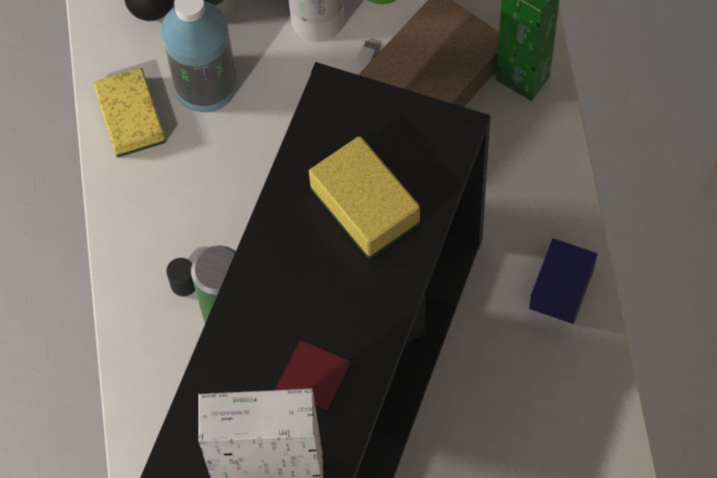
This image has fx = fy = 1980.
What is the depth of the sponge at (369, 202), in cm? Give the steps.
Real size ~ 9.8 cm
Edges: (330, 155), (399, 238)
Apparent size = sqrt((399 - 330)**2 + (238 - 155)**2) = 108 px
Distance = focal length * real size / apparent size = 1980 * 9.8 / 108 = 179.7 cm
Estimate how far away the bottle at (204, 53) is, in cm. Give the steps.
Real size ~ 6.8 cm
Edges: (168, 60), (231, 48)
Apparent size = sqrt((231 - 168)**2 + (60 - 48)**2) = 64 px
Distance = focal length * real size / apparent size = 1980 * 6.8 / 64 = 210.4 cm
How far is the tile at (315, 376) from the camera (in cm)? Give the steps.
Real size ~ 4.9 cm
Edges: (289, 363), (337, 387)
Apparent size = sqrt((337 - 289)**2 + (387 - 363)**2) = 54 px
Distance = focal length * real size / apparent size = 1980 * 4.9 / 54 = 179.7 cm
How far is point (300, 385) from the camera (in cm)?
173.2
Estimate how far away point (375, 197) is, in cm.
176.4
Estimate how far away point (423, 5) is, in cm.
217.0
